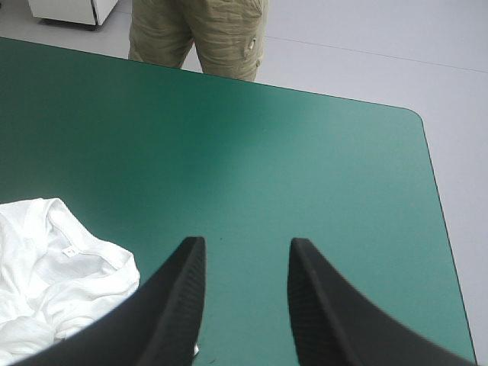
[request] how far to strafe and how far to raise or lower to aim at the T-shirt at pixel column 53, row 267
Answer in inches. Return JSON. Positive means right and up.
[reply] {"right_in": -9.5, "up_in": -8.6}
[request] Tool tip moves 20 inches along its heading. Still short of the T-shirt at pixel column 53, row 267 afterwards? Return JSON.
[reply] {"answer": false}
